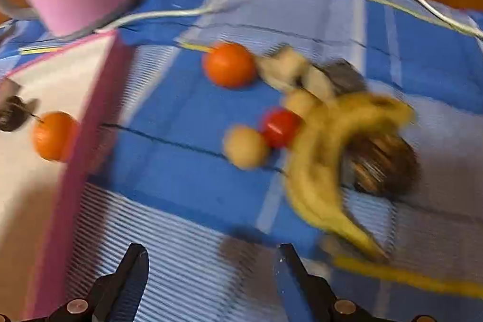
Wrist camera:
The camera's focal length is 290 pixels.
(1) Suppose the banana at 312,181 is centered in the frame; which way should the camera turn to center the orange at 228,66 instead, left or right?
Solution: left
(2) If the orange at 228,66's image x-coordinate (increasing rightward) were mistakenly reported using the banana's, would the value be too large or too small?
Solution: too large
